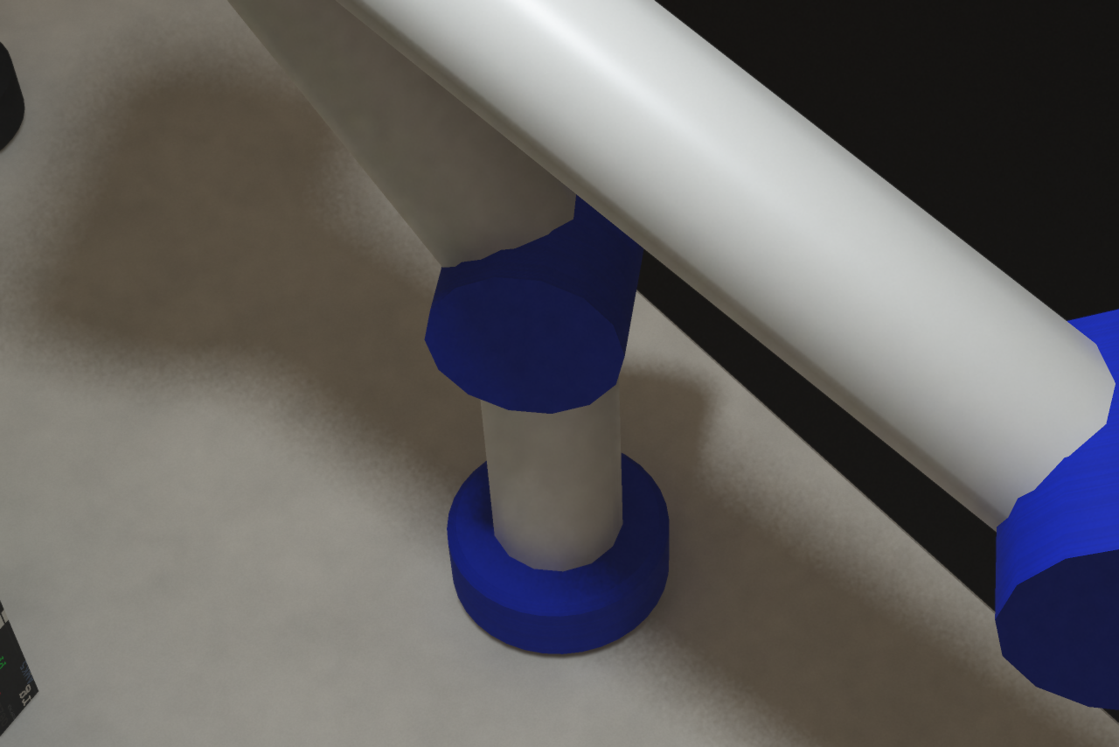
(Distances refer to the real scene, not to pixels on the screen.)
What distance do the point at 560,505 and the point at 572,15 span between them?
30.1 centimetres

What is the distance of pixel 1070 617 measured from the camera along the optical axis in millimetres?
495

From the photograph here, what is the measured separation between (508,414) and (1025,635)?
291 mm

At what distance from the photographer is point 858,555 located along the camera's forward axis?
865mm

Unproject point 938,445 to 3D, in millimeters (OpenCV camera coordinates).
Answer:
(95, 18, 511)

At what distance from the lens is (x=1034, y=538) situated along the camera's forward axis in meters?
0.491

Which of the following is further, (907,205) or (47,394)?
(47,394)

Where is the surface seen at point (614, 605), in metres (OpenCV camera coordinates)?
(0.022, 0.093, 0.818)

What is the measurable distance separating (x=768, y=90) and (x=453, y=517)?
353 millimetres

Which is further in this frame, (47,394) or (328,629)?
(47,394)

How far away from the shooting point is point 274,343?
3.145ft

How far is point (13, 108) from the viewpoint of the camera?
1050 millimetres

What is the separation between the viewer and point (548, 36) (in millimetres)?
524

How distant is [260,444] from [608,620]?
0.193 m

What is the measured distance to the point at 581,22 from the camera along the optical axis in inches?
20.63

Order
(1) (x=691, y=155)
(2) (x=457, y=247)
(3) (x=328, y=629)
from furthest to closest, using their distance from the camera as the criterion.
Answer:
1. (3) (x=328, y=629)
2. (2) (x=457, y=247)
3. (1) (x=691, y=155)

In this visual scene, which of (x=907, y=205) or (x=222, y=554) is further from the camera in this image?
(x=222, y=554)

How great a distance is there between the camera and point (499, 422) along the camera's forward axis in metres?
0.764

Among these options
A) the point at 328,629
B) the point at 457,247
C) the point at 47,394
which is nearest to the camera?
the point at 457,247

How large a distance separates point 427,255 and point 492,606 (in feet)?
0.756

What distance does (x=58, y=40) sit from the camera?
43.79 inches

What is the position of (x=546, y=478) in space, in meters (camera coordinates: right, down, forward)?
(-0.005, 0.040, 0.778)

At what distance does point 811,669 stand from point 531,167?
26.3 cm
